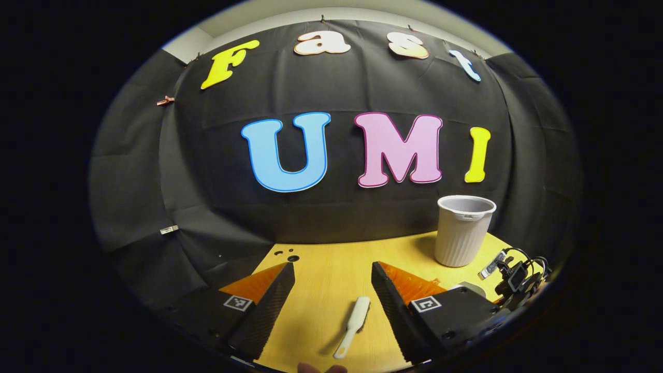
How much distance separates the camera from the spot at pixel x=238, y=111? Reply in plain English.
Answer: From the lens, the spot at pixel x=238, y=111 is about 50.4 cm away.
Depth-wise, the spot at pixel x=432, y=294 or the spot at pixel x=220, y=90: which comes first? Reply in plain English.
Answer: Looking at the spot at pixel x=432, y=294 and the spot at pixel x=220, y=90, what sits nearer the lens is the spot at pixel x=432, y=294.
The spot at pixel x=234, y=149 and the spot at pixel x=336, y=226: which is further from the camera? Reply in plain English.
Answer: For the spot at pixel x=234, y=149 versus the spot at pixel x=336, y=226, the deeper object is the spot at pixel x=336, y=226.
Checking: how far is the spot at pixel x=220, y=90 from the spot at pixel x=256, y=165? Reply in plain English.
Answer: Measured point to point, the spot at pixel x=220, y=90 and the spot at pixel x=256, y=165 are 44.4 cm apart.
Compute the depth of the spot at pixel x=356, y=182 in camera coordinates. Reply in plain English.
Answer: The depth of the spot at pixel x=356, y=182 is 61.4 cm.
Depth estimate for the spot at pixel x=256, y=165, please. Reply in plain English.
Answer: The distance between the lens and the spot at pixel x=256, y=165 is 57.6 cm.
